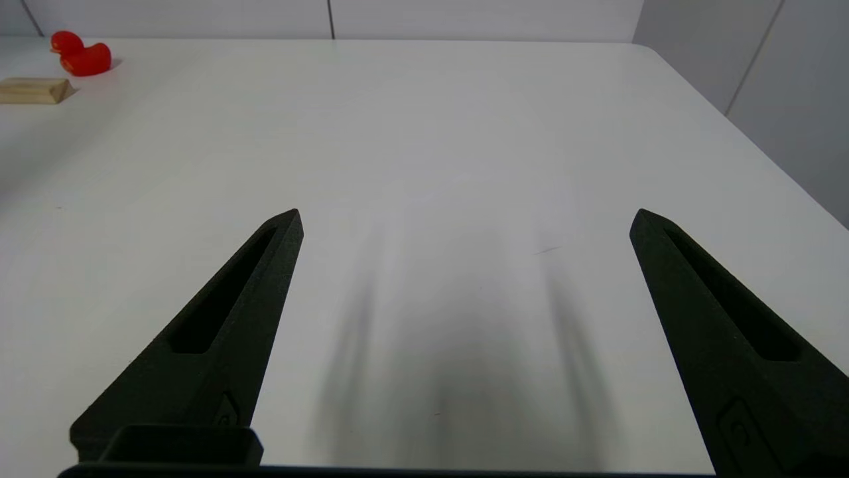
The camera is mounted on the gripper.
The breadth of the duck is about 4 centimeters.
